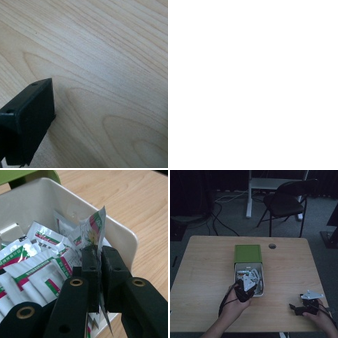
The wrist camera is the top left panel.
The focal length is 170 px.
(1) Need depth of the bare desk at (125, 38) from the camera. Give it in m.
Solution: 0.125 meters.
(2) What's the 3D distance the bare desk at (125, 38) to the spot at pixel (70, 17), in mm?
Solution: 51 millimeters.
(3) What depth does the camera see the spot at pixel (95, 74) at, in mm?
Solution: 113 millimeters.
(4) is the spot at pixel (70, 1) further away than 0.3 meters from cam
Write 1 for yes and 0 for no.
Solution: 0
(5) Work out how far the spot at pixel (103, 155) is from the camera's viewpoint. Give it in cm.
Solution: 9.0 centimeters.
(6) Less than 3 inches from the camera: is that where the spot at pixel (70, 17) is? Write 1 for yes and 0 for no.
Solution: 0
